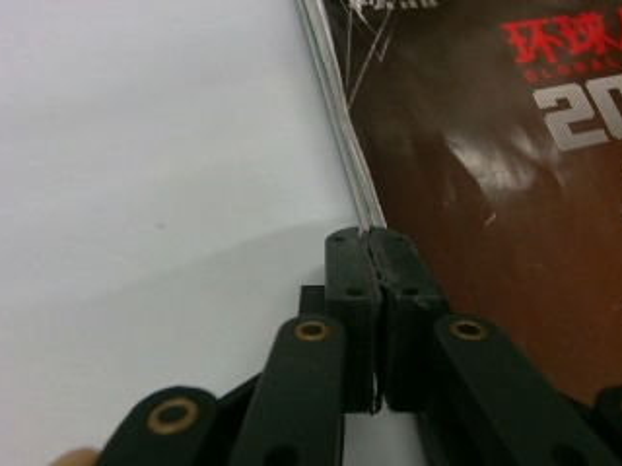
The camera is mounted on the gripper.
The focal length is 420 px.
### Report the depth value at the point at (35, 125).
(A) 3 inches (B) 7 inches (C) 2 inches (D) 5 inches
(D)

### Give me the direct distance from the point at (35, 125) to the point at (582, 20).
(A) 4 inches (B) 7 inches
(B)

### Where along the depth axis is the point at (582, 20), counting from the camera?
(A) 5 inches (B) 3 inches
(A)

### Estimate the distance from the camera to the point at (218, 379).
(A) 6 inches (B) 4 inches
(B)

